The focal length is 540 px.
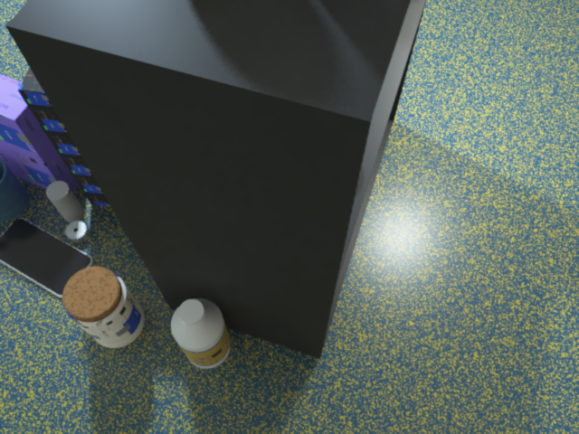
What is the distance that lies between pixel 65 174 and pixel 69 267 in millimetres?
149

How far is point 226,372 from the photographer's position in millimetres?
766

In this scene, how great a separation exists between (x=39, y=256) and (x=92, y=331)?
209mm

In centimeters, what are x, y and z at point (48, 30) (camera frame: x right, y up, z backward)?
(-14.9, 11.5, -33.6)

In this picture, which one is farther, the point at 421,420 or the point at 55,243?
the point at 55,243

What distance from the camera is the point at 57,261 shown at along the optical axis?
83.8 centimetres

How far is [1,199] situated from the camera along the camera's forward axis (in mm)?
835

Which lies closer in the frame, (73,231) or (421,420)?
(421,420)

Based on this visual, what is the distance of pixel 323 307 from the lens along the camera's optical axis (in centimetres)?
58.8

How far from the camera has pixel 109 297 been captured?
683 mm

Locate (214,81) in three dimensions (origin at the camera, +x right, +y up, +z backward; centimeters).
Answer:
(-4.3, 7.9, -31.8)

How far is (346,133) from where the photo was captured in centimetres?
31.9

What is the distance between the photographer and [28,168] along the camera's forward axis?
860mm

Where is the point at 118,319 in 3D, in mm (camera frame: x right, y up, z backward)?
(-221, -133, -704)

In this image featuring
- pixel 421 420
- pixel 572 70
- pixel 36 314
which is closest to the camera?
pixel 421 420

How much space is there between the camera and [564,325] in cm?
80.0

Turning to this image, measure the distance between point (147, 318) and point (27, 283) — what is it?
198mm

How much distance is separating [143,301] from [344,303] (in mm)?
301

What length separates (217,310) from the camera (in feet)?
2.274

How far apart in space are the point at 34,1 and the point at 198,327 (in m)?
0.417

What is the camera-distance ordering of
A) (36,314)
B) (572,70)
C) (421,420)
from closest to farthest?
1. (421,420)
2. (36,314)
3. (572,70)

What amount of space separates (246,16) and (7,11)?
0.987 m
